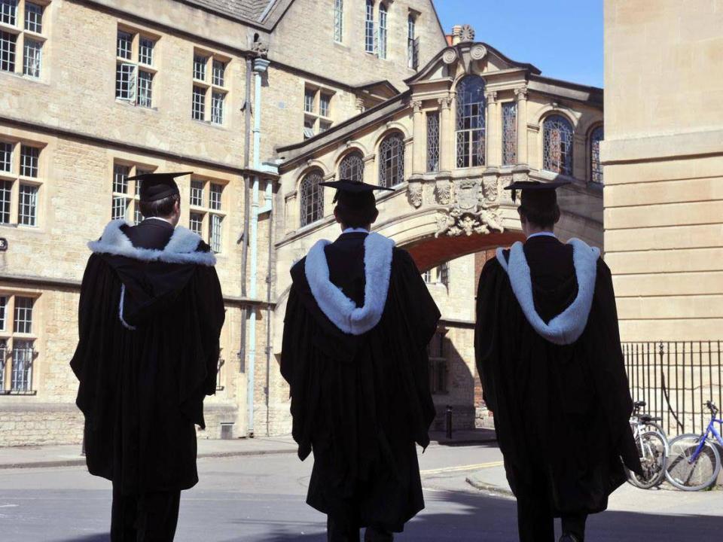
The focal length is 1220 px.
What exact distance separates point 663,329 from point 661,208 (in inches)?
70.5

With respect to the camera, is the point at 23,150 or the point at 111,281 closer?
the point at 111,281

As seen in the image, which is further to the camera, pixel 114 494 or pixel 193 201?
pixel 193 201

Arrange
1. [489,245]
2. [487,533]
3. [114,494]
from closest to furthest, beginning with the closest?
[114,494], [487,533], [489,245]

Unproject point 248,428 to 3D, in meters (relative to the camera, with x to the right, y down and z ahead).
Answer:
(-2.62, 3.67, 28.30)

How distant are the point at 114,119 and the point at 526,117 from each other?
28.9ft

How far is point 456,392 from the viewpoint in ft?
117

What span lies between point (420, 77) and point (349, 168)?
10.6ft

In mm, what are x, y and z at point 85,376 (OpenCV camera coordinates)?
(-1474, 561, 6496)

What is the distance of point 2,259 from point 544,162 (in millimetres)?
10961

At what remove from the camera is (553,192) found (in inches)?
259

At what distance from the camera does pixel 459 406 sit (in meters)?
35.7

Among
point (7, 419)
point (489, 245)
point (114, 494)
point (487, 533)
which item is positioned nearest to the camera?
point (114, 494)

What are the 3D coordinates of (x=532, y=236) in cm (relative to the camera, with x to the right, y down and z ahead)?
(92, -19, 657)

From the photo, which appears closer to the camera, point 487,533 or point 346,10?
point 487,533

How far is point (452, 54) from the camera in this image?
25703mm

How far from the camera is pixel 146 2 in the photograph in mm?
26922

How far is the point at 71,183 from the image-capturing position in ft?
82.9

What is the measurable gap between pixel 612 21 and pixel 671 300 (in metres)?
4.27

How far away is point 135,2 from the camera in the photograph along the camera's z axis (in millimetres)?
26703

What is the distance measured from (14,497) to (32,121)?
13269 millimetres

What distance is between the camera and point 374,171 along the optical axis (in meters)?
27.8

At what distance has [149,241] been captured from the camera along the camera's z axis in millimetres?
6441
